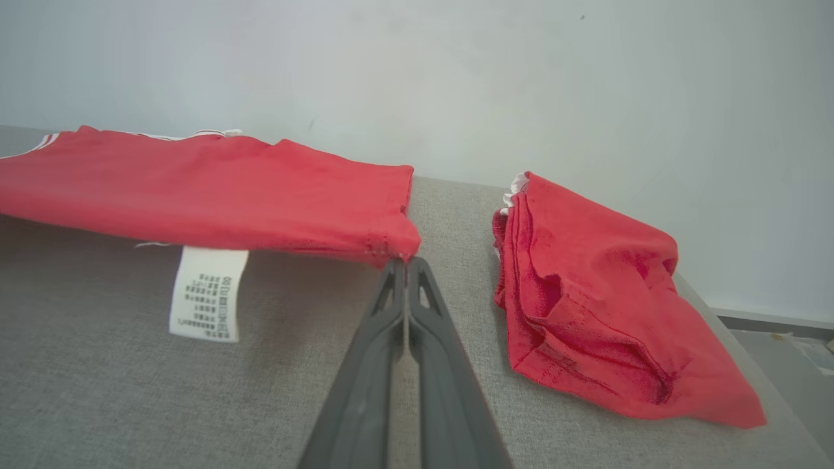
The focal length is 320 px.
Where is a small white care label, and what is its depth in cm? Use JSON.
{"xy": [204, 303], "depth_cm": 10.6}
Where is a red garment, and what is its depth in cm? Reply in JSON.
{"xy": [612, 341], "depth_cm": 16.7}
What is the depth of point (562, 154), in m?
0.513
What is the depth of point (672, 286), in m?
0.245
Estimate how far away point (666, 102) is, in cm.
45.8
